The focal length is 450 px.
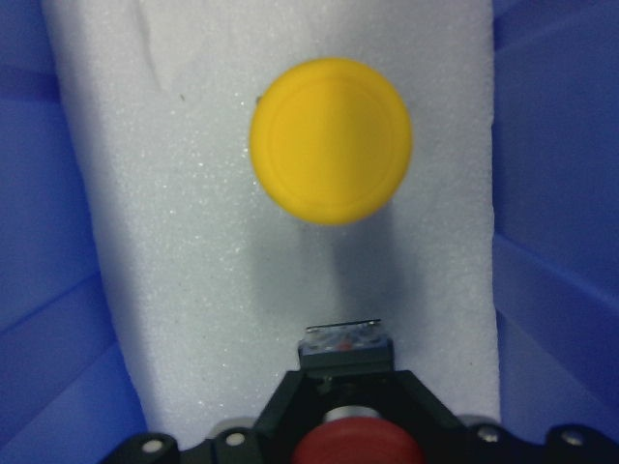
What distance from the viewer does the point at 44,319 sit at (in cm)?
16.0

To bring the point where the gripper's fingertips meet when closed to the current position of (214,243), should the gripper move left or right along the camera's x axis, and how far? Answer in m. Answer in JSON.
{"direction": "left", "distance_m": 0.054}

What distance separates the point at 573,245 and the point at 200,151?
0.447ft

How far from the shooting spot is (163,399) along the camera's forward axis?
0.668ft

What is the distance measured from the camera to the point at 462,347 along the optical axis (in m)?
0.196

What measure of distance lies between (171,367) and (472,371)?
0.439ft

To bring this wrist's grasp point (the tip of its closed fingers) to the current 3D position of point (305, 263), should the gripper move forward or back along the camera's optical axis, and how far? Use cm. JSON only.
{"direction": "forward", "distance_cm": 2.9}

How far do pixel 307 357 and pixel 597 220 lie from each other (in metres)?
0.098

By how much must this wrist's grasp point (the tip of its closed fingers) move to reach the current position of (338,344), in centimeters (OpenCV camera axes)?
(-0.3, -1.7, 0.1)

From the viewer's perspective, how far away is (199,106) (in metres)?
0.178

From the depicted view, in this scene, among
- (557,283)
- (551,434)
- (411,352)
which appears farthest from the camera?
(411,352)

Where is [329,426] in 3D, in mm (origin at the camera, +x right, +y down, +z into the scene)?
(5, 52, 121)

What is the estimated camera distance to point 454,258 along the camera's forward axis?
188 mm

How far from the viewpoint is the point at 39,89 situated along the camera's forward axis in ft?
0.560

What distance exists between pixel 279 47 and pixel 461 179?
8.9 centimetres

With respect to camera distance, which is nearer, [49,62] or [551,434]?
[551,434]

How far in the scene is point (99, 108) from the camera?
0.180 m

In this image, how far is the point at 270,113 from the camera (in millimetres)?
102

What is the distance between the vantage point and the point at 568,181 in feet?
0.427

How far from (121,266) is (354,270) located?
0.099 m

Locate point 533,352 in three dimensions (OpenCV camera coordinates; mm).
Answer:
(80, 43, 163)

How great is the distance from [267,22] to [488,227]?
12.1 cm

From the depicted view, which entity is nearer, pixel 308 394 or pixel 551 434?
pixel 551 434

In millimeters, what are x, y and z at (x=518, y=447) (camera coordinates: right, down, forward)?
(48, 50, 105)

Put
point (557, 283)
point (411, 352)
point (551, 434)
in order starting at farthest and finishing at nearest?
point (411, 352) → point (557, 283) → point (551, 434)

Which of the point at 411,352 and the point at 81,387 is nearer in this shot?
the point at 81,387

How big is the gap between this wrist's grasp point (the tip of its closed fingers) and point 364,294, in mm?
46
